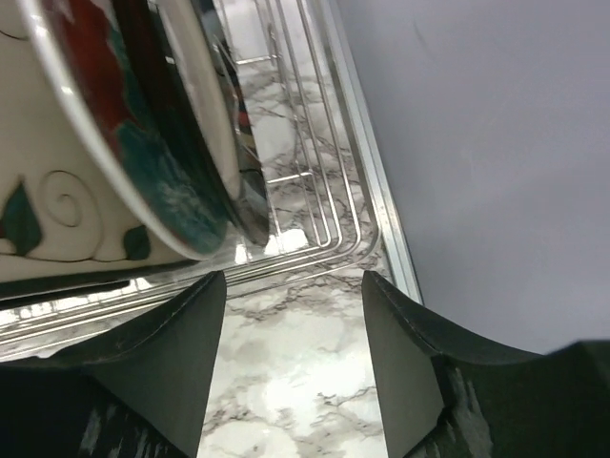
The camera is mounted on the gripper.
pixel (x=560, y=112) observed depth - 185mm
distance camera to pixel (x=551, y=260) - 210mm
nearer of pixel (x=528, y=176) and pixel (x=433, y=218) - pixel (x=528, y=176)
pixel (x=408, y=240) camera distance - 361mm
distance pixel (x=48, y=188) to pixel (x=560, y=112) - 255mm
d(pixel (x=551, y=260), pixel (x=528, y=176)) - 50mm
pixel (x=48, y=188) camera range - 178mm
